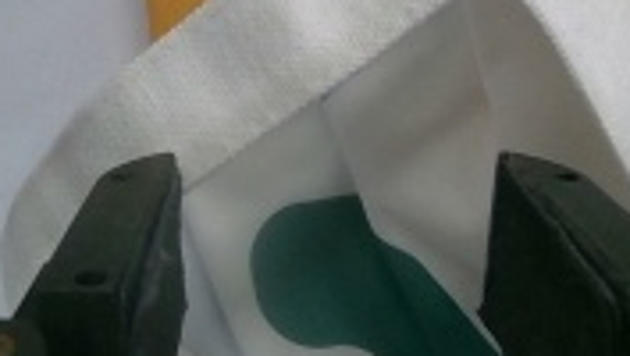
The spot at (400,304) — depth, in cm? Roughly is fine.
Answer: 25 cm, roughly.
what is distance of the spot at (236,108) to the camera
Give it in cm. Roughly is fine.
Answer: Roughly 11 cm.
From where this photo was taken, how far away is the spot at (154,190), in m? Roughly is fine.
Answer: Roughly 0.09 m.
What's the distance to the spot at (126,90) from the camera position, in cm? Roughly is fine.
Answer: About 11 cm from the camera.
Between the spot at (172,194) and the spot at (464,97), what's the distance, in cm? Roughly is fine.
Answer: Approximately 12 cm.
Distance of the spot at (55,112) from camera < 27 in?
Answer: yes
